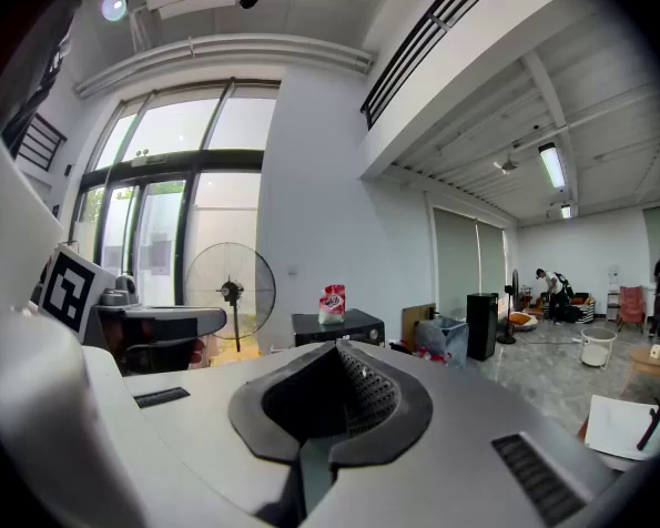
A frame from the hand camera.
The Euclidean distance from the tiny round knob at (374, 334) to the washing machine at (338, 328) measures 0.24m.
The washing machine at (338, 328) has a depth from the camera of 1.00m.
In this image, the depth of pixel (373, 284) is roughly 1.92m.
Pixel (232, 250) and pixel (236, 273) sit about 0.21m from each other.
The distance from the camera to the tiny round knob at (374, 334) is 1.03m.
Between pixel (301, 317) and pixel (354, 298), the nearer to the camera turns out to be pixel (301, 317).
Along the depth axis, pixel (362, 272) lies beyond pixel (232, 250) by 0.57m.
